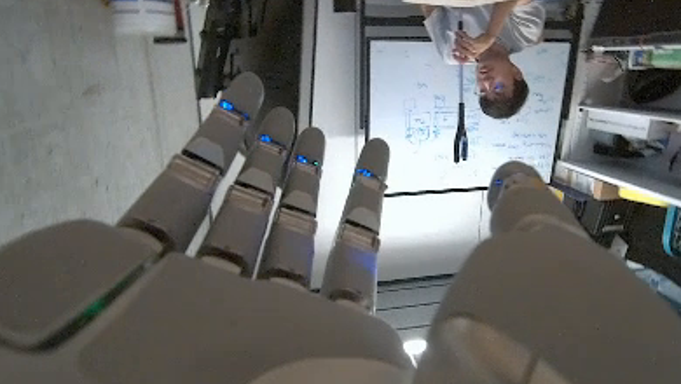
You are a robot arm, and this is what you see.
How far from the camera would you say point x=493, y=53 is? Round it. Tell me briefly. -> Roughly 1.7 m.
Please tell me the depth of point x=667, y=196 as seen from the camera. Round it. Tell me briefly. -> Roughly 1.7 m.
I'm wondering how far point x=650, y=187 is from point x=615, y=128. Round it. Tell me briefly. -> Just about 0.4 m.
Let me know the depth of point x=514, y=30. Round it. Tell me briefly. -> It's 1.6 m away.
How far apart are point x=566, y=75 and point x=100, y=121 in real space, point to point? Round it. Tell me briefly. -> Close to 2.2 m.
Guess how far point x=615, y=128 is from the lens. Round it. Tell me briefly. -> I'd estimate 2.0 m.
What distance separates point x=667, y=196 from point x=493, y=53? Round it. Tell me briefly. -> Estimated: 1.0 m.
